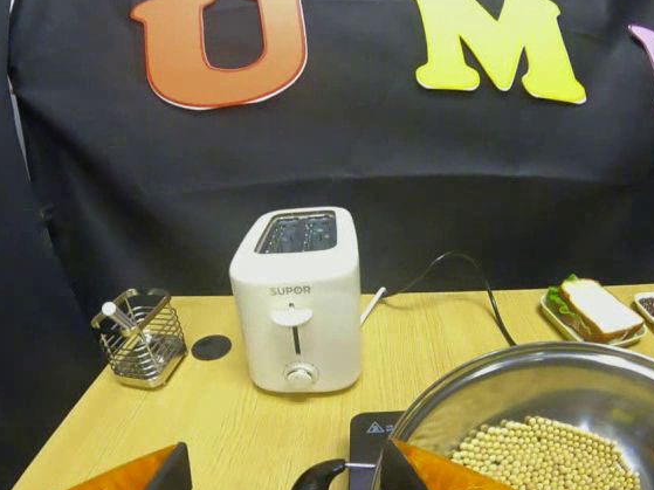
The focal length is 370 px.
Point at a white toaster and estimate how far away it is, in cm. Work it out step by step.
Location: (291, 270)
Endpoints: (236, 303), (359, 297)
Size in the image = √((359 − 236)² + (303 − 297)²) = 123 px
Actual size ≈ 10.8 cm
Distance from the camera = focal length × actual size / size in the image = 370 × 10.8 / 123 = 32.5 cm
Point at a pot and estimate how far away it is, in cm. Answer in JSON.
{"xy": [599, 387], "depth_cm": 22.1}
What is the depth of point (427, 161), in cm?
53.3
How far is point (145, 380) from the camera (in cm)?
37.4
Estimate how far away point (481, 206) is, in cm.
55.4
